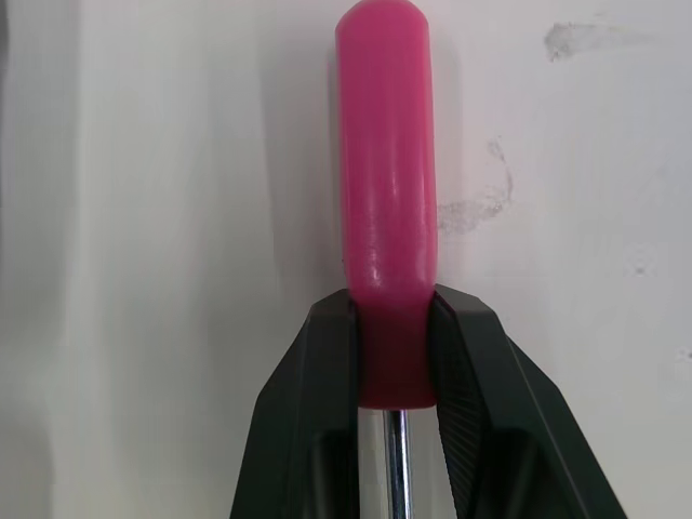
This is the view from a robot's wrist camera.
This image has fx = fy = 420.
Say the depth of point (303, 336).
Around 7.4 cm
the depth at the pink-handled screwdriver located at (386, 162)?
Around 8.4 cm
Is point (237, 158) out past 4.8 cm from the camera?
Yes
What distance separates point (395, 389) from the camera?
Around 8.4 cm
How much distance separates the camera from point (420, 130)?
Around 8.5 cm
